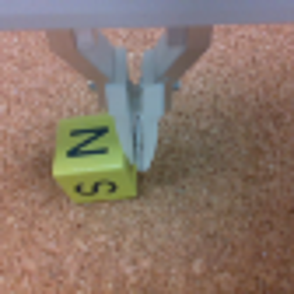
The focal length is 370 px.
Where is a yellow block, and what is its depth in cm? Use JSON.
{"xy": [92, 166], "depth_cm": 17.1}
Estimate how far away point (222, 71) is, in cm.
23.8
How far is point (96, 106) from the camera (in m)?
0.234
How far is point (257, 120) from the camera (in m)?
0.217
